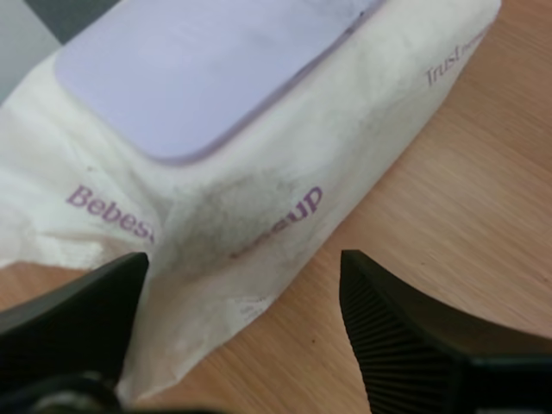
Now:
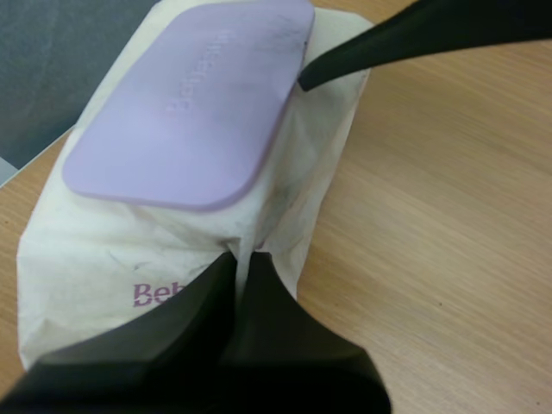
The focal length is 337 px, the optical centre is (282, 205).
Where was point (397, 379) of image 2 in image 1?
hidden
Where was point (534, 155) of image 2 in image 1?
out of view
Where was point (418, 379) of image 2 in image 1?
hidden
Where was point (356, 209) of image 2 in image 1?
[455, 162]
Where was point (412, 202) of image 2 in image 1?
[522, 162]
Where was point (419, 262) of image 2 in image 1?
[523, 230]
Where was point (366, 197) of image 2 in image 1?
[468, 151]
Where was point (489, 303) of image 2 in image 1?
out of view
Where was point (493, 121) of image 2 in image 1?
out of view
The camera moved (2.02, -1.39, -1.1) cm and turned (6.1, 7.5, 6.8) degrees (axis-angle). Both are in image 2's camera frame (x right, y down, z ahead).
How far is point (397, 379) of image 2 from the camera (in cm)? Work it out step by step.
Match in image 1: hidden, so can't triangulate
Depth ~ 15.2 cm
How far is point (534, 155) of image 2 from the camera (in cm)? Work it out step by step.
Match in image 1: out of view, so can't triangulate
Depth ~ 21.2 cm
